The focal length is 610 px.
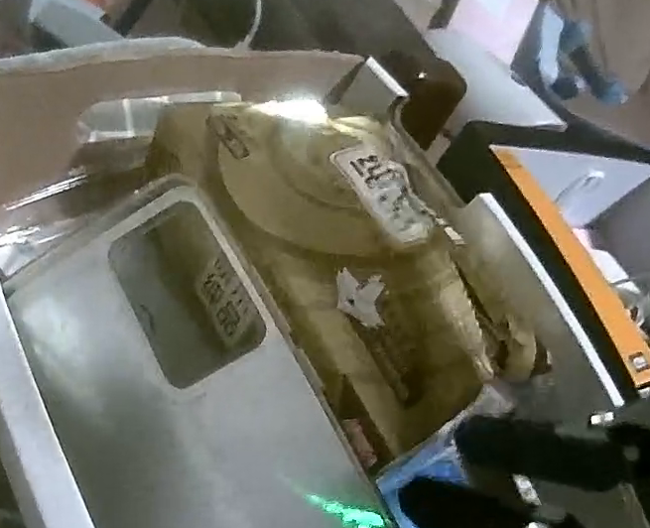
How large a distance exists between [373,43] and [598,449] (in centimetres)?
39.8

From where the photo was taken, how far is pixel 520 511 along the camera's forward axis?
0.14 meters

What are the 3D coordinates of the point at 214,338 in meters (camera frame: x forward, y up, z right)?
(0.156, -0.019, -0.029)

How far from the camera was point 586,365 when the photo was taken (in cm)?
20.4

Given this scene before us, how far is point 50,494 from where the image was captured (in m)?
0.10

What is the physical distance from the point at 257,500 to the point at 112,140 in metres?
0.14

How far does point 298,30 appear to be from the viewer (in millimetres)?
518

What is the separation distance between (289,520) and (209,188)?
9.1 cm

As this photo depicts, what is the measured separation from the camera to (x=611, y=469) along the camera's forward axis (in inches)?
6.11

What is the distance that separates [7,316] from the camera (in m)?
0.12

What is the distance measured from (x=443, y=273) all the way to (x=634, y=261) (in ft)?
1.29

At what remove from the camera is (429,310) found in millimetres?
168

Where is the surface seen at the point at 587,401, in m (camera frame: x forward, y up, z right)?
(0.204, -0.044, 0.097)

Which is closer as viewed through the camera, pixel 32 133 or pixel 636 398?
pixel 32 133

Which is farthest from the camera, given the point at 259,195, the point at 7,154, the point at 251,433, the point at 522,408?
the point at 522,408

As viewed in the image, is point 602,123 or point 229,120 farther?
point 602,123

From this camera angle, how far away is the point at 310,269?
161 millimetres

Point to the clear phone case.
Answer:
(198,462)
